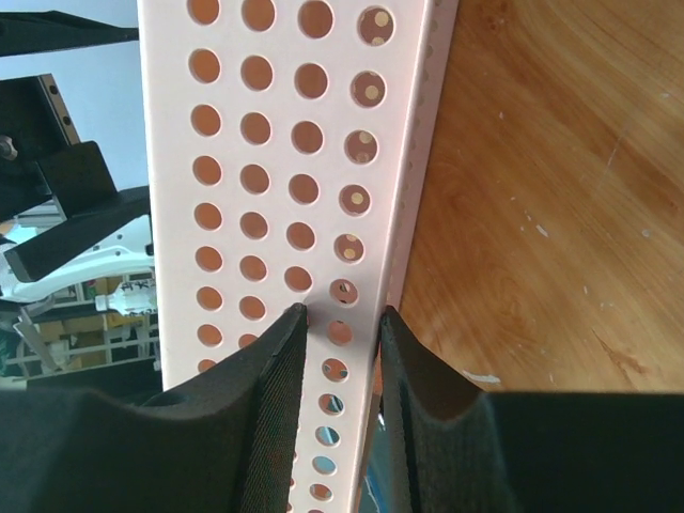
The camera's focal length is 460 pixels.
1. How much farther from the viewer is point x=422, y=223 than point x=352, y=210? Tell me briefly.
The additional distance from the camera to point x=422, y=223, beyond point x=352, y=210, is 0.201m.
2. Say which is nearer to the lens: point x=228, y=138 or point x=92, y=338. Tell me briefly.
The nearer to the camera, of point x=228, y=138 and point x=92, y=338, is point x=228, y=138.
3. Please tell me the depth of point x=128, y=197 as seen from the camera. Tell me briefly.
Along the camera's viewing axis, point x=128, y=197 is 0.312m out.
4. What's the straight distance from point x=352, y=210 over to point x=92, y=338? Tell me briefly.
The vector from point x=352, y=210 to point x=92, y=338 has a length of 4.382m.
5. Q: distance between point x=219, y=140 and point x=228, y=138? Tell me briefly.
Measured in 3D, the distance from point x=219, y=140 to point x=228, y=138 is 0.003m.
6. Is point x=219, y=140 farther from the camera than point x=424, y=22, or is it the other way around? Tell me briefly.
For point x=219, y=140 versus point x=424, y=22, the deeper object is point x=219, y=140.
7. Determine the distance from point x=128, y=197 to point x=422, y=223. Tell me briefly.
The direct distance between point x=128, y=197 and point x=422, y=223 works out to 0.203m.
